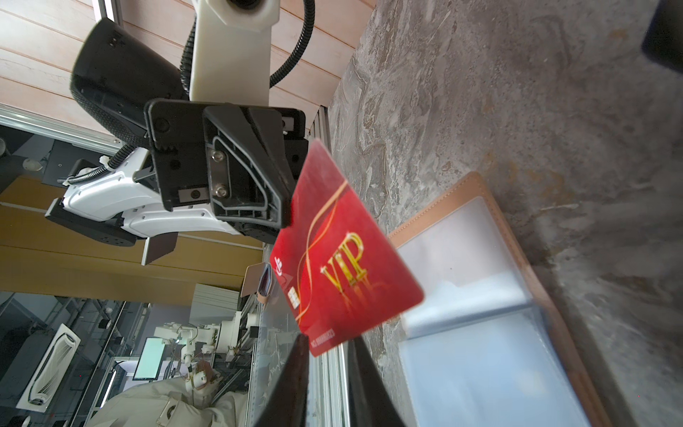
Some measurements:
How far into the scene is the red VIP card at (343,258), counting from the camera? Maybe 7.4 centimetres.
How far into the scene is the surface at (464,150), counting from the camera? Maybe 18.1 centimetres.
How far into the scene is the surface at (197,168), counting from the camera? Maybe 15.3 centimetres.
How far into the scene is the surface at (519,363), counting from the camera? Maybe 11.0 centimetres.
How far into the scene is the surface at (502,114), counting from the camera? Maybe 15.9 centimetres.
How far into the scene is the surface at (438,136), counting from the camera? Maybe 20.9 centimetres.
What is the distance between the camera and the surface at (450,235)? I'd say 15.8 centimetres.
How far away from the viewer does the surface at (409,61) sit? 27.4 centimetres.
